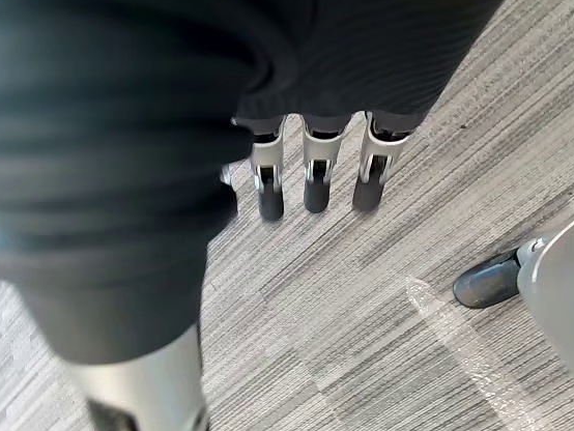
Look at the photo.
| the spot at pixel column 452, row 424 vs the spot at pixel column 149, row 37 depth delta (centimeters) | 45.8 |
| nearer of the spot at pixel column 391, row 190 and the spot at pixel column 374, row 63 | spot at pixel column 374, row 63 |
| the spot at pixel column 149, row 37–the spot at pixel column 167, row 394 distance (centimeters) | 6.2 |
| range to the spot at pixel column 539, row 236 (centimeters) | 47.0 |
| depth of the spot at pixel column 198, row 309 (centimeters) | 6.5 |
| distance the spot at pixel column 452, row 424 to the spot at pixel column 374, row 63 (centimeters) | 63.3 |
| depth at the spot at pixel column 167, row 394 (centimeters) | 6.2 |
